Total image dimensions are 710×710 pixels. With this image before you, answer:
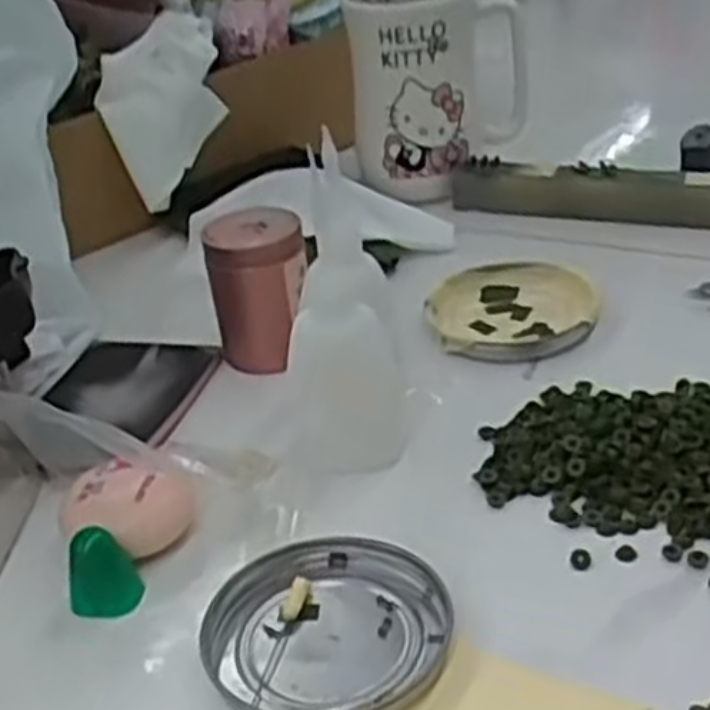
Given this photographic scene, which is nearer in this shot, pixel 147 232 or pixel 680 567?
pixel 680 567

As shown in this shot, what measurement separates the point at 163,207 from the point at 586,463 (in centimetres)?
33.1

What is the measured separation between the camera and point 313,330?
0.404 metres

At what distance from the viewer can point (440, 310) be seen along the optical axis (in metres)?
0.523

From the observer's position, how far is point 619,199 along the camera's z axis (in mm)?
591

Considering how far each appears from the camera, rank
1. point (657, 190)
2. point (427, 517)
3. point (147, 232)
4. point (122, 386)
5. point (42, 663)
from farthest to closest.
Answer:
point (147, 232), point (657, 190), point (122, 386), point (427, 517), point (42, 663)

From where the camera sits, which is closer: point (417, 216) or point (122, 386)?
point (122, 386)

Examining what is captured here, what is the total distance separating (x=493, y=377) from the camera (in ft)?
1.574

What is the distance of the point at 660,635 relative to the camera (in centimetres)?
34.2

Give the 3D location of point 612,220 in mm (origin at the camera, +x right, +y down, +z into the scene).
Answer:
(141, -74, 596)

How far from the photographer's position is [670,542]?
370mm

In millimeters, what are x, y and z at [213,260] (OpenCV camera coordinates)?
(-63, -42, 482)

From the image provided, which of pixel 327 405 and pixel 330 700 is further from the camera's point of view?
pixel 327 405

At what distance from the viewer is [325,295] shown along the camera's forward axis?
0.404 m

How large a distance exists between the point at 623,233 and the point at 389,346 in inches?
8.74

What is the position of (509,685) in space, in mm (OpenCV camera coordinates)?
(47, 100, 322)

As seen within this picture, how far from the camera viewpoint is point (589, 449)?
15.89 inches

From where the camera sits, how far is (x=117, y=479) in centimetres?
39.7

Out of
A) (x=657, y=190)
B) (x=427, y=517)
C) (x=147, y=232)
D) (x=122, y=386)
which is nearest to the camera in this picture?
(x=427, y=517)

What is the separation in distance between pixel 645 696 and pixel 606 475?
9.5 centimetres

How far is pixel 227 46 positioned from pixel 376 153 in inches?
4.63

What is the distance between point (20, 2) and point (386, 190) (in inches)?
8.92

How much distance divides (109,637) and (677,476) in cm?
20.8
